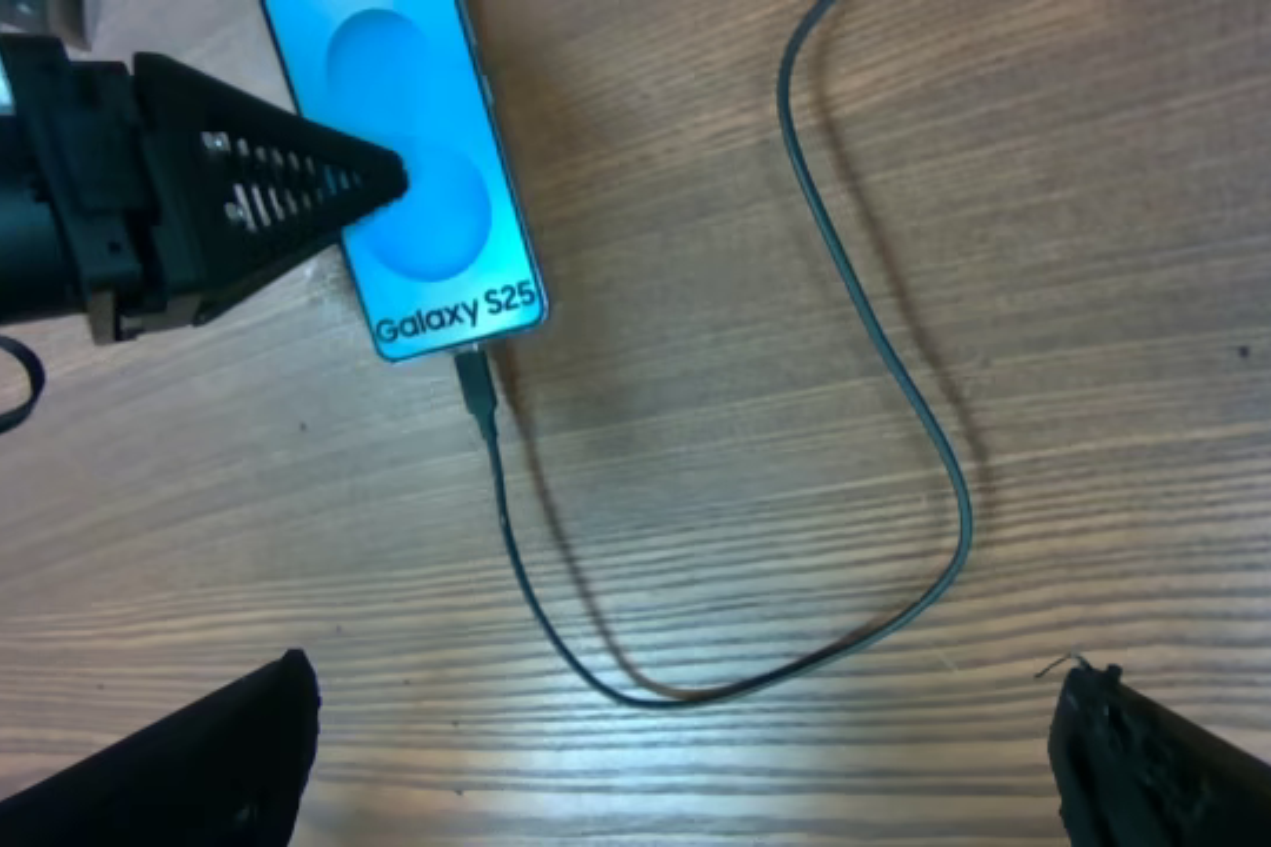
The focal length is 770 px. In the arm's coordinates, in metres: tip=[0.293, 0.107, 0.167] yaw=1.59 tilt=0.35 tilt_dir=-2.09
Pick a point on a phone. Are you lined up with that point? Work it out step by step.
Phone: at (389, 81)
Where the gripper would land: (847, 399)
Error right in the picture ≈ -0.162 m
Error up in the picture ≈ 0.106 m
Picture right, in the arm's axes = (cos(yaw), sin(yaw)) = (cos(1.59), sin(1.59)) = (-0.019, 1.000)
Picture up, in the arm's axes = (-sin(yaw), cos(yaw)) = (-1.000, -0.019)
Move = error right * picture right + error up * picture up = -0.162 * (-0.019, 1.000) + 0.106 * (-1.000, -0.019) = (-0.103, -0.164) m
Goal = tip + move = (0.293, 0.107) + (-0.103, -0.164) = (0.190, -0.057) m
Distance to move = sqrt((-0.103)^2 + (-0.164)^2) = 0.194 m
Lined up (within 0.02 m)? 0.194 >= 0.02, so no
